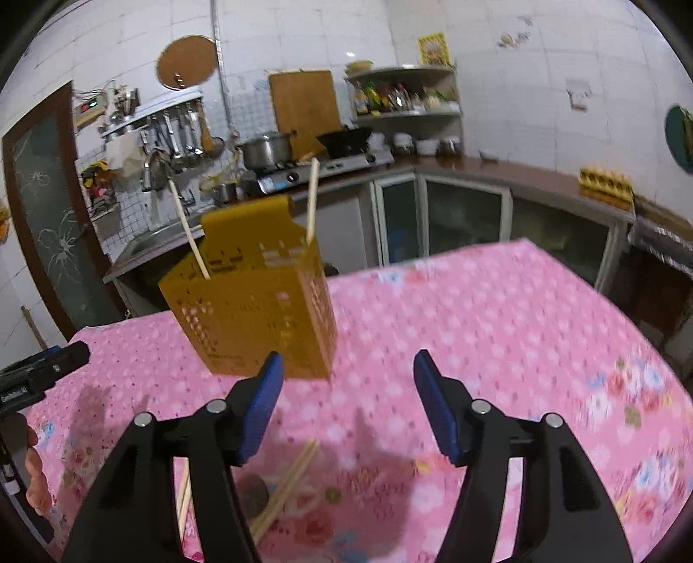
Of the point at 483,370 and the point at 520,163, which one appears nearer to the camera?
the point at 483,370

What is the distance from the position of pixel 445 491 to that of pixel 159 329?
0.46m

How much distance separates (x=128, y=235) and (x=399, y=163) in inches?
61.52

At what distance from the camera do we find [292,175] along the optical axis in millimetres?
1031

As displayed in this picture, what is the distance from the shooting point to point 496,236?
1.07 m

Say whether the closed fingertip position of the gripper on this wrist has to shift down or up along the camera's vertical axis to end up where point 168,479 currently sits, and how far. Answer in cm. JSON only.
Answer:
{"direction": "down", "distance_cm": 2.0}

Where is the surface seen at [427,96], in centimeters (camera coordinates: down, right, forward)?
(-120.8, 51.6, 135.2)

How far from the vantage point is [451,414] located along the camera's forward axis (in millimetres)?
73

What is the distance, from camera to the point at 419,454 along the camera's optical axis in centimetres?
17.2

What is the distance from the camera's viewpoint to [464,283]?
351 millimetres

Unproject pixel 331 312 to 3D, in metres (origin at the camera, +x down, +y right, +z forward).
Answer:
(0.030, -0.017, 0.287)

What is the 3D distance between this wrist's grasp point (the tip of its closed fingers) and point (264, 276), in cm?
10.2

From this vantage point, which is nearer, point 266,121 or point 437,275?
point 437,275

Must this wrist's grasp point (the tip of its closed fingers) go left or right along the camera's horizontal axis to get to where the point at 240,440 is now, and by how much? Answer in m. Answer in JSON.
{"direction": "left", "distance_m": 0.032}

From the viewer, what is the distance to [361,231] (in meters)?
1.34

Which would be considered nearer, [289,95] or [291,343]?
[291,343]

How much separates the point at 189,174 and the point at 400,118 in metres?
1.44

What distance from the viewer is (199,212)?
1165 mm

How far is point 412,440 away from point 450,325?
147 millimetres

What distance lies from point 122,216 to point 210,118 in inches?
28.24

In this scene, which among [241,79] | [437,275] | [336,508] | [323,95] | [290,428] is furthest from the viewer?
[323,95]

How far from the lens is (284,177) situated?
1.02 metres

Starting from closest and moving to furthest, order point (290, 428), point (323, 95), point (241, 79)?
point (290, 428) < point (241, 79) < point (323, 95)

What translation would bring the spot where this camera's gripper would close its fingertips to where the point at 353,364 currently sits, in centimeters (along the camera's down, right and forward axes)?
(4.5, 0.6, 13.7)

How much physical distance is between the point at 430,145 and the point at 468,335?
1.72 m

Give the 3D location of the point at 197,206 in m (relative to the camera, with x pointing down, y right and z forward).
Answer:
(-0.413, -0.793, 1.212)

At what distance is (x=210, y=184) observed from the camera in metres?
1.22
